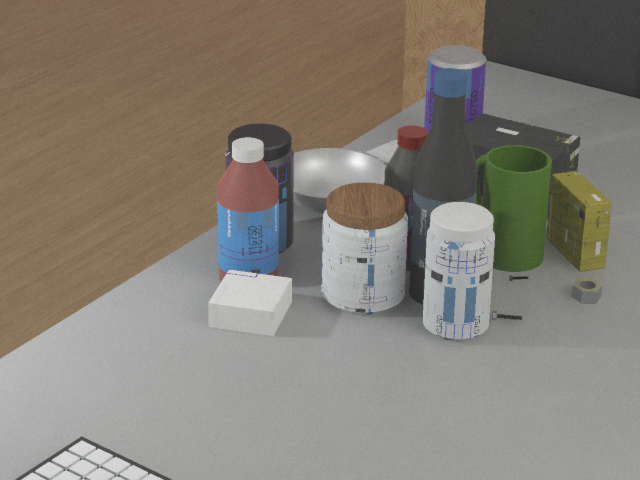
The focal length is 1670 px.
Input: So how far away from us is the jar near (458, 271) in this picture? Roughly is fine. Reply in plain English.
Output: Depth: 5 ft.
Input: Please verify whether the lens is less than 9 ft from the bottle near (248, 213).
Output: yes
Input: the depth at the box near (250, 302)? Roughly is fine. Reply in plain English.
Output: Looks like 5 ft.
Input: please estimate depth for point (270, 145)
Roughly is fine. Reply in plain English.
Output: Its depth is about 5 ft.
Input: depth from camera for point (364, 191)
Roughly is fine. Reply in plain English.
Output: It's roughly 5 ft from the lens.
